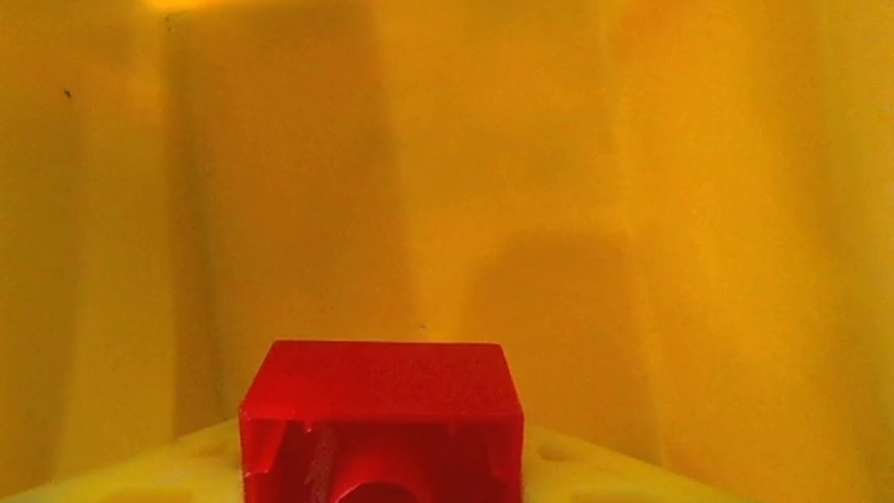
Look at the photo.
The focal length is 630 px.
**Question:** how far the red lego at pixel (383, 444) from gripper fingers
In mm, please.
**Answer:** 26 mm.

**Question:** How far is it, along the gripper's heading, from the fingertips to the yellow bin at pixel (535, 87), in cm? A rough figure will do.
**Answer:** 7 cm.

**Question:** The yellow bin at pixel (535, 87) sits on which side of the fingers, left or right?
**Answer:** Right.

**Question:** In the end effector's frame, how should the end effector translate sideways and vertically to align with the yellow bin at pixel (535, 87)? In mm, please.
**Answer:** Right 33 mm; up 38 mm.

